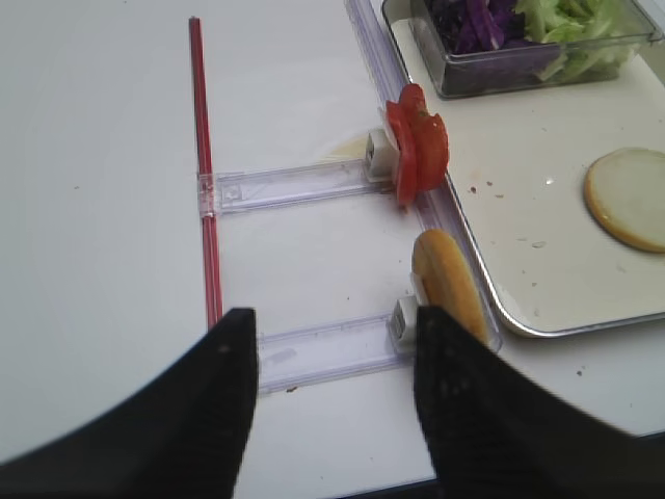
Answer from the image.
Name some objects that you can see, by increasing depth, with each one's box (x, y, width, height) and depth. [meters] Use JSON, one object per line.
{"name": "round beige patty", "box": [413, 230, 75, 114], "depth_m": 0.268}
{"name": "red tomato slice", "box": [387, 101, 31, 106], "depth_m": 0.358}
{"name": "red tomato slice", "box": [411, 114, 38, 77], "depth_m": 0.361}
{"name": "red stick", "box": [189, 18, 33, 309], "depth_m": 0.381}
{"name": "white plastic block", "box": [366, 129, 33, 53], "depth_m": 0.385}
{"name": "round beige patty", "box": [584, 149, 81, 104], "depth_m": 0.391}
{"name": "beige tray", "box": [383, 0, 282, 337], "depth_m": 0.424}
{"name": "clear plastic container", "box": [410, 0, 252, 99], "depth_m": 0.445}
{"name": "green lettuce", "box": [515, 0, 118, 81], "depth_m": 0.459}
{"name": "purple cabbage", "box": [426, 0, 99, 54], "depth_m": 0.468}

